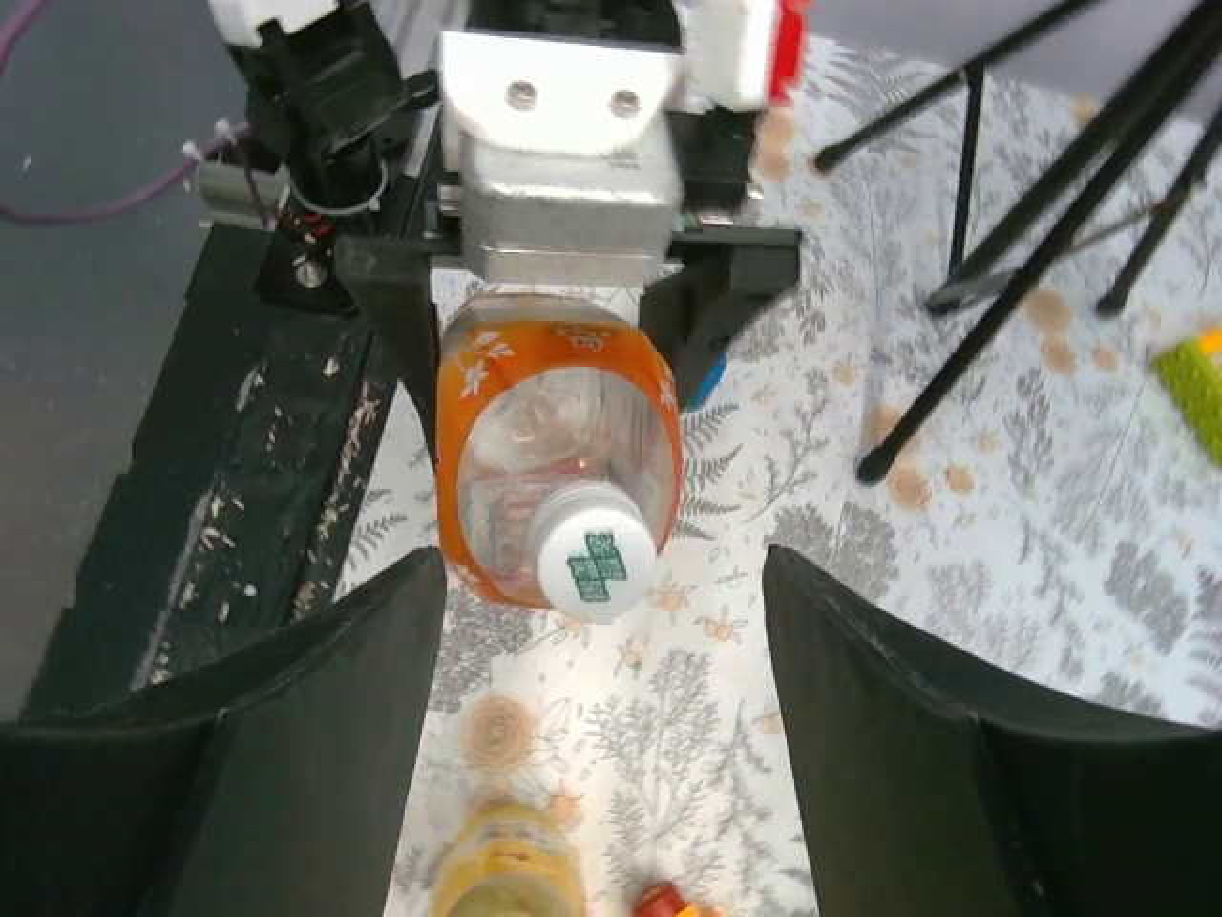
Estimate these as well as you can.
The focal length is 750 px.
If a gripper carried one of them right in front of its camera, which would leave less of the scene visible, the orange bottle at (x=558, y=411) or the white cap at (x=592, y=553)?
Answer: the orange bottle
Scanned at equal distance, which of the white cap at (x=592, y=553) or the orange bottle at (x=558, y=411) would fill fewer pixels of a time-of-flight sensor's image?
Answer: the white cap
Scanning upward from the bottom edge of the image, which of the orange bottle at (x=558, y=411) or the white cap at (x=592, y=553) do you hit first?
Answer: the white cap
